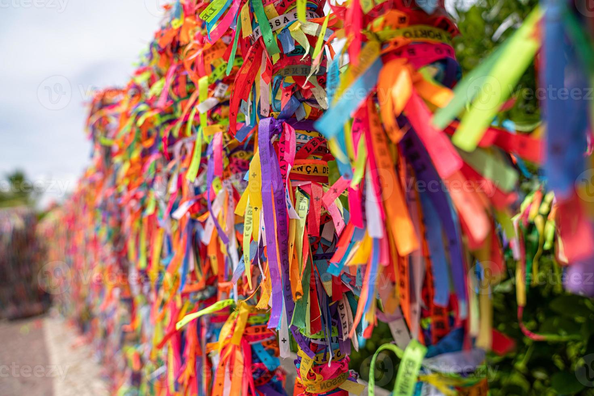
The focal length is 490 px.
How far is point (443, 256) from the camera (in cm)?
34.6
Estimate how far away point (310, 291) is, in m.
0.491
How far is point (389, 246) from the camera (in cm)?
36.7
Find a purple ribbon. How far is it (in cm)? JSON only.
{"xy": [281, 230], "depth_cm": 49.0}
